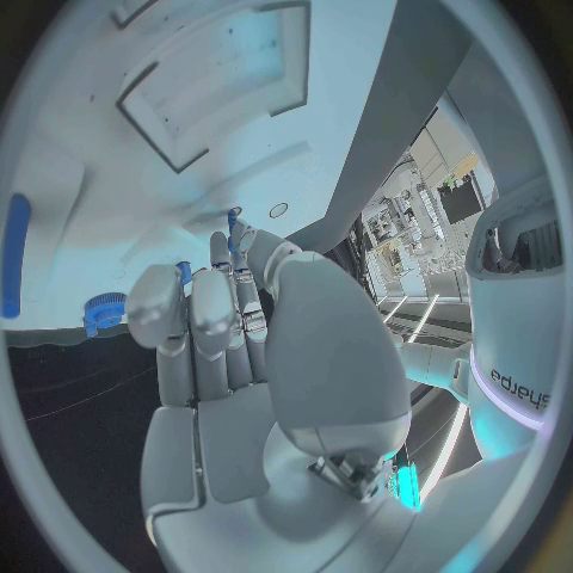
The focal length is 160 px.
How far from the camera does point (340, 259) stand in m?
0.686

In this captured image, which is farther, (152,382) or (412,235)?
(412,235)

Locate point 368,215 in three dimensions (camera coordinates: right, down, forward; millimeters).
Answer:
(1753, -1136, 2841)

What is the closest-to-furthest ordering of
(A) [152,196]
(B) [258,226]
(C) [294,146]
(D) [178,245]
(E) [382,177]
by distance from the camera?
(A) [152,196] → (C) [294,146] → (D) [178,245] → (B) [258,226] → (E) [382,177]

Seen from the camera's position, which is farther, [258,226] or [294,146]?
[258,226]

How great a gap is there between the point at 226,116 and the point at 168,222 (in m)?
0.084

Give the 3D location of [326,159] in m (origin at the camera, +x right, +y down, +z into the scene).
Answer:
(0.043, -0.096, 0.131)

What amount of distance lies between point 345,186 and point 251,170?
6.26 inches

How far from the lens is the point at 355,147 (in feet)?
0.427

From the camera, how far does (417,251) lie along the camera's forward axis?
8.072ft

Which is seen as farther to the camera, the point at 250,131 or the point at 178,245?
the point at 178,245

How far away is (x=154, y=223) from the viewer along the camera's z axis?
0.308ft

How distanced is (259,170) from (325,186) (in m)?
0.104

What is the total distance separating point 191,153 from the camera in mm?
55

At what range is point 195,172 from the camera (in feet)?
0.266

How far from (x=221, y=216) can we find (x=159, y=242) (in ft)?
0.191

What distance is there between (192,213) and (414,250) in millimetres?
3681

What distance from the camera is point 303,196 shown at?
0.571 feet

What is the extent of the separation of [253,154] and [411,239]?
11.921ft

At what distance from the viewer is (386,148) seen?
150mm

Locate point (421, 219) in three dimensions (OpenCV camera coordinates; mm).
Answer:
(2461, -938, 2077)

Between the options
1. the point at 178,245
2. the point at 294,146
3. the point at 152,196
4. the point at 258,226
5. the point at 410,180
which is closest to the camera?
the point at 152,196

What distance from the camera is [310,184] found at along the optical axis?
158mm
